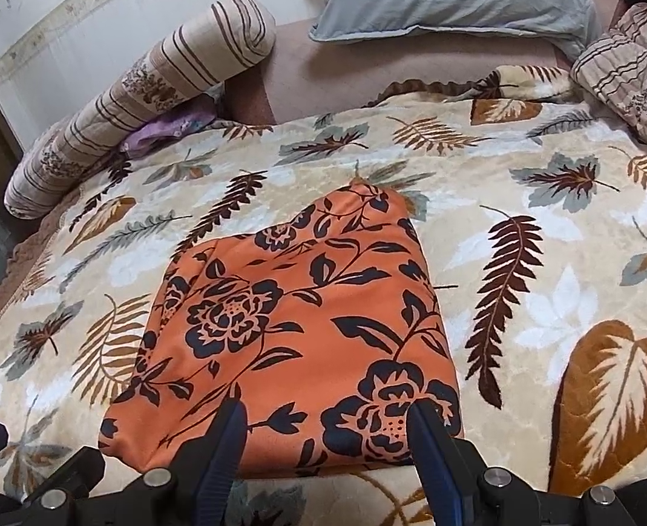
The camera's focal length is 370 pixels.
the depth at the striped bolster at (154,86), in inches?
22.8 in
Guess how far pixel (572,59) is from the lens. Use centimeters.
56.7 cm
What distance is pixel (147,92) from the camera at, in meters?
0.584 m
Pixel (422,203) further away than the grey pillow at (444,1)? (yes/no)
no
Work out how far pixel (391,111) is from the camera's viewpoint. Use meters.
0.625 m
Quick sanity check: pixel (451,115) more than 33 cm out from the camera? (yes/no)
yes
